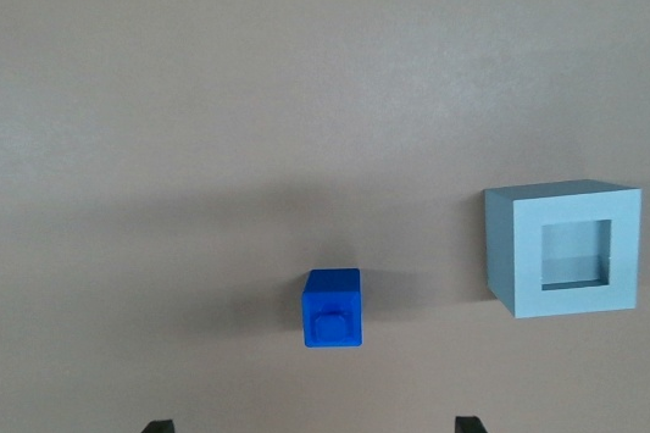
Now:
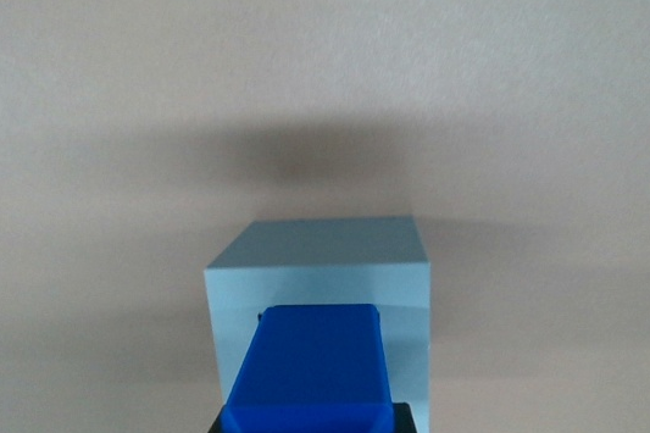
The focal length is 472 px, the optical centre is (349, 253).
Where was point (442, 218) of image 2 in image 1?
[607, 180]
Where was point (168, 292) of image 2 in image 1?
[426, 241]
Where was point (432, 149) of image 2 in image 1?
[601, 137]
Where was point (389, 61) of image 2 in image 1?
[577, 85]
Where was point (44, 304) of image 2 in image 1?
[338, 255]
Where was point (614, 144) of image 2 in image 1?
out of view
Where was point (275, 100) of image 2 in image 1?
[506, 112]
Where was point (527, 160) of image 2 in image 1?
out of view
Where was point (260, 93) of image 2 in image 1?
[497, 107]
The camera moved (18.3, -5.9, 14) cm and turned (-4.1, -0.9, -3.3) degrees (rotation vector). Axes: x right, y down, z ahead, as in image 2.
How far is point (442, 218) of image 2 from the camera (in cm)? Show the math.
In image 1: (607, 180)
Lens distortion: small
With the camera's turn undone = (607, 180) rotated by (4.1, 0.9, 3.3) degrees = (625, 160)
Disparity in x = 625 - 442 = 183 px
Pixels from centre = 625 - 349 = 276 px
Depth = (focal length × move right - pixels from centre × move ahead) / disparity = (472 × 18.3 - 276 × 14) / 183 = (8637.6 - 3864) / 183 = 4773.6 / 183 = 26.1 cm
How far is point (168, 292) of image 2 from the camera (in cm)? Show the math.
In image 1: (426, 241)
Lens distortion: small
With the camera's turn undone = (426, 241) rotated by (4.1, 0.9, 3.3) degrees = (436, 212)
Disparity in x = 436 - 168 = 268 px
Pixels from centre = 436 - 349 = 87 px
Depth = (focal length × move right - pixels from centre × move ahead) / disparity = (472 × 18.3 - 87 × 14) / 268 = (8637.6 - 1218) / 268 = 7419.6 / 268 = 27.7 cm
